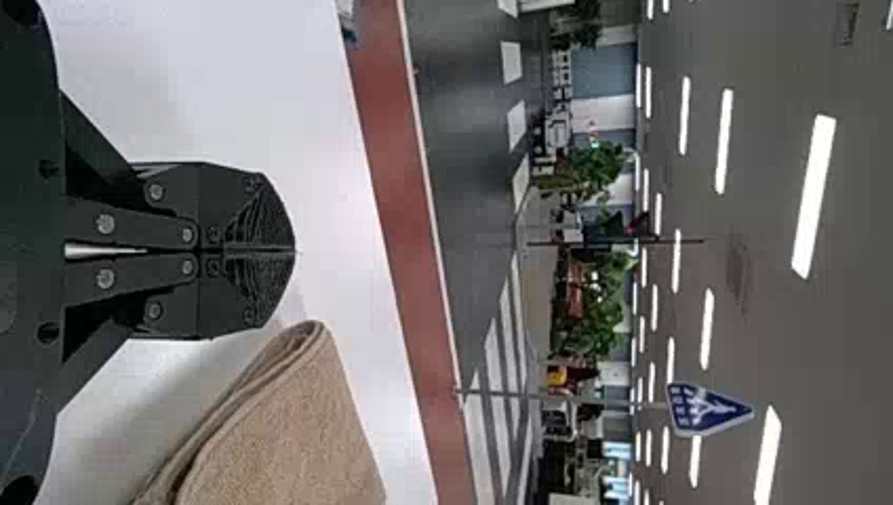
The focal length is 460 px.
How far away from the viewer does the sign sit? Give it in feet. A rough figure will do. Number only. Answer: 10
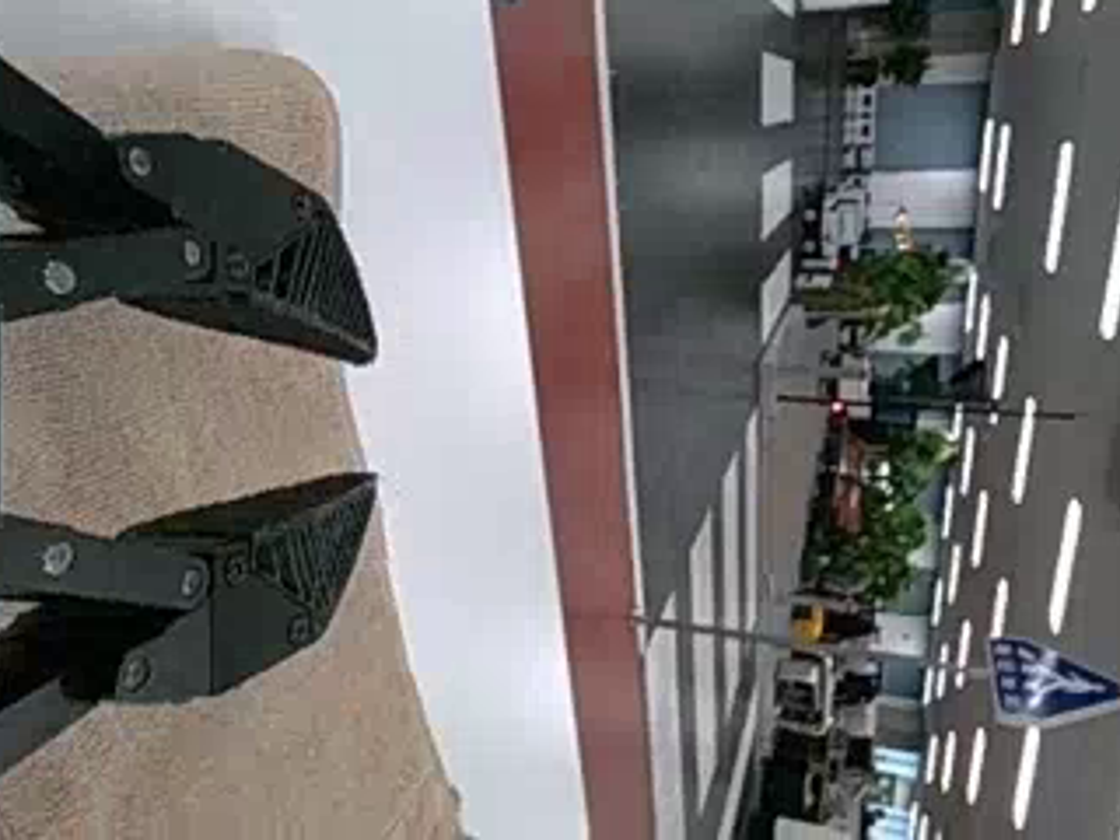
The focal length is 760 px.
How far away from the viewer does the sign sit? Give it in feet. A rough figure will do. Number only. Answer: 9
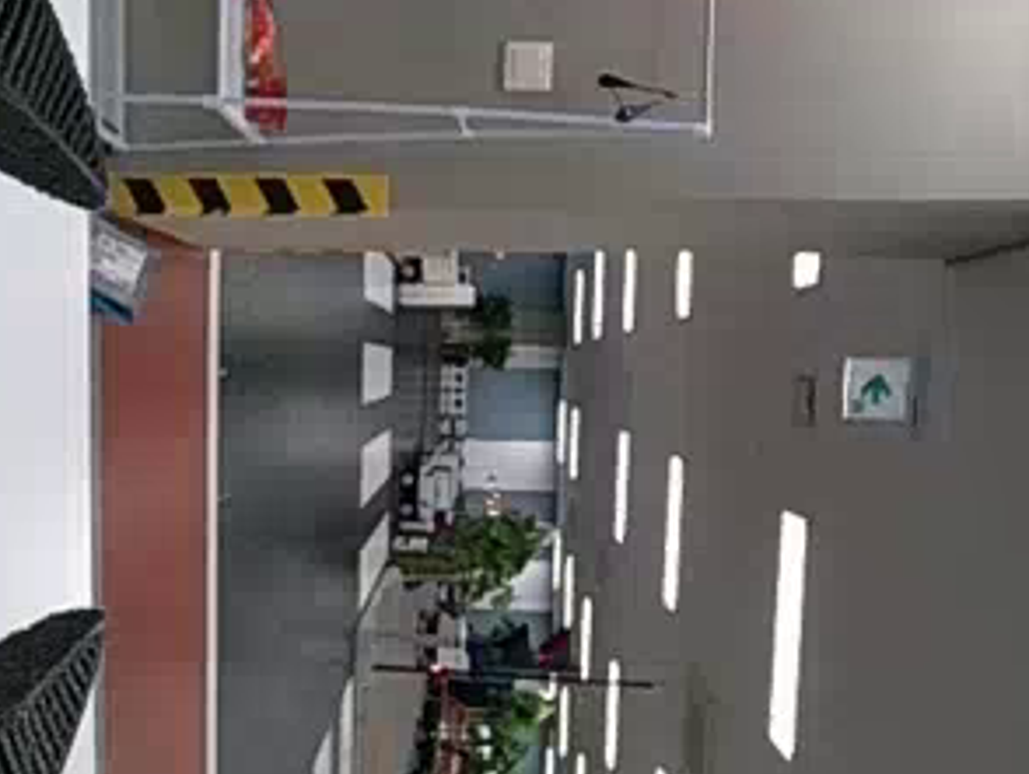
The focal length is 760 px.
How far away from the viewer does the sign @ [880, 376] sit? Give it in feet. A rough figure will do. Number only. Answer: 9
